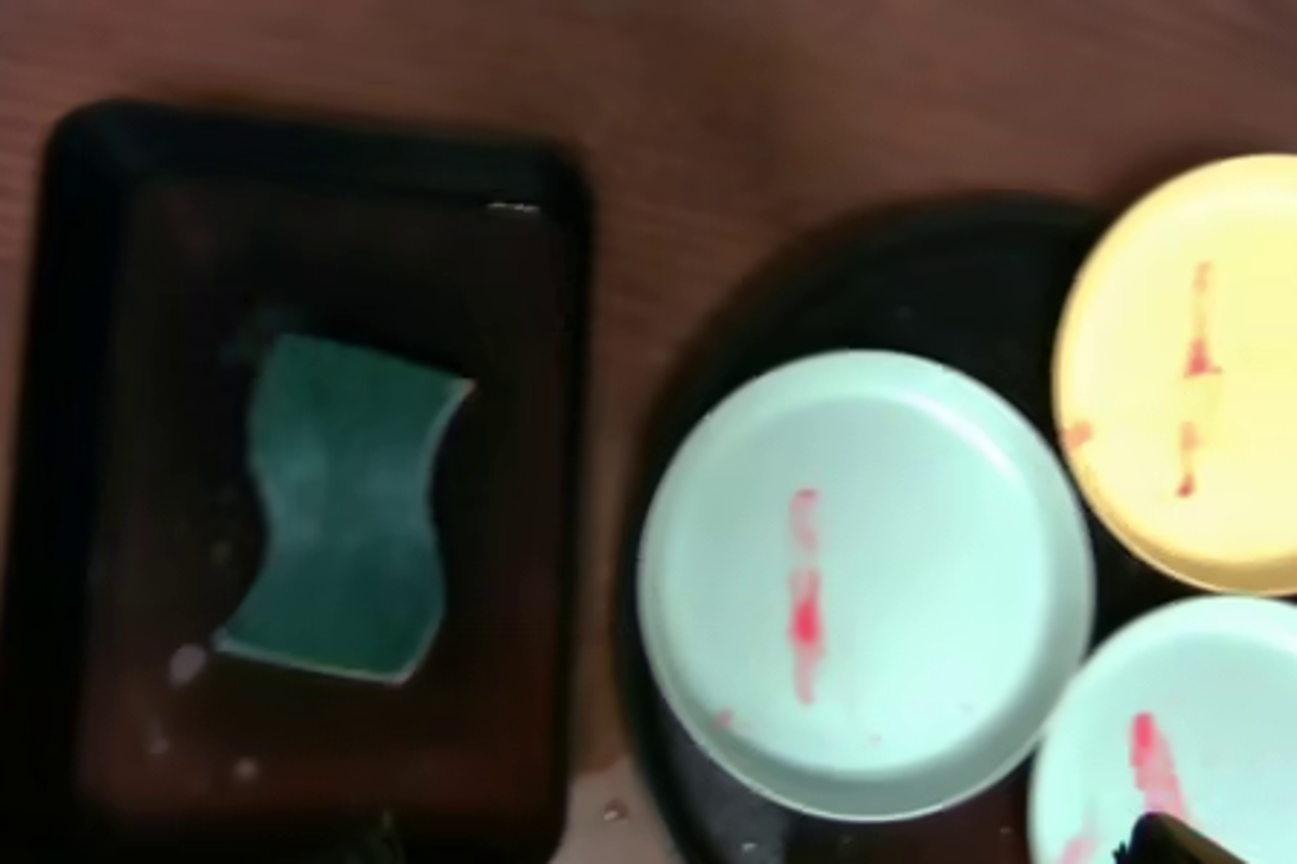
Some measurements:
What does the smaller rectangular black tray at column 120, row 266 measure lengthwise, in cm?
27

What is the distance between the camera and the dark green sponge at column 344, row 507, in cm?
34

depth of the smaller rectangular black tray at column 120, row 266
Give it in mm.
351

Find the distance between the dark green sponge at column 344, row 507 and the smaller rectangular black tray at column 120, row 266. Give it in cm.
13

